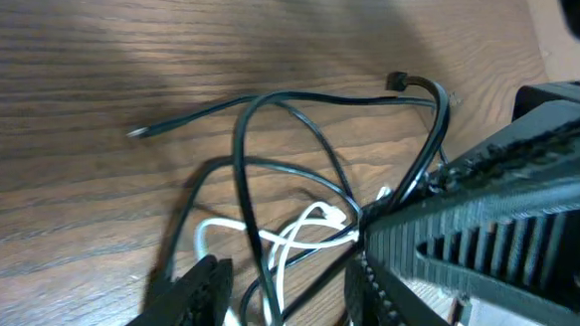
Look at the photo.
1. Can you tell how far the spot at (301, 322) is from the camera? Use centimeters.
Approx. 21.5 cm.
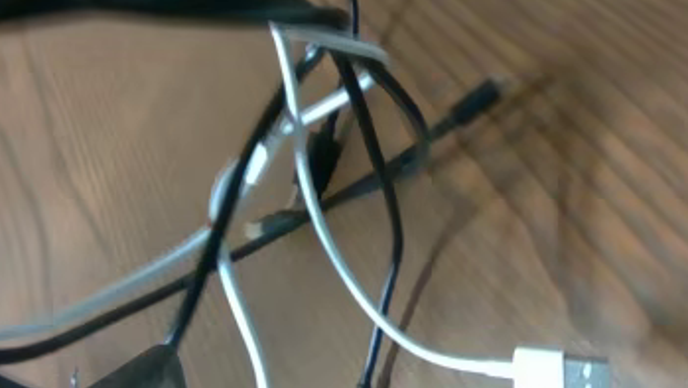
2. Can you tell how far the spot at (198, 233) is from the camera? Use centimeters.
Approx. 37.3 cm.
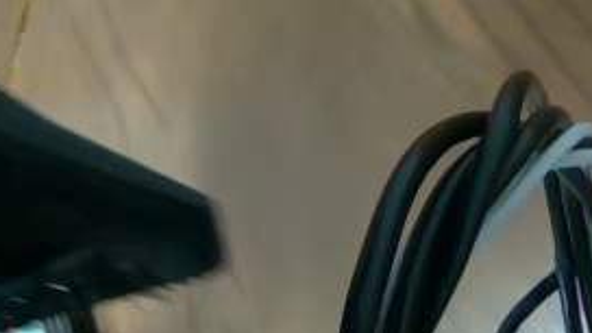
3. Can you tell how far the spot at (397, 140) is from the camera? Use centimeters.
Approx. 30.2 cm.
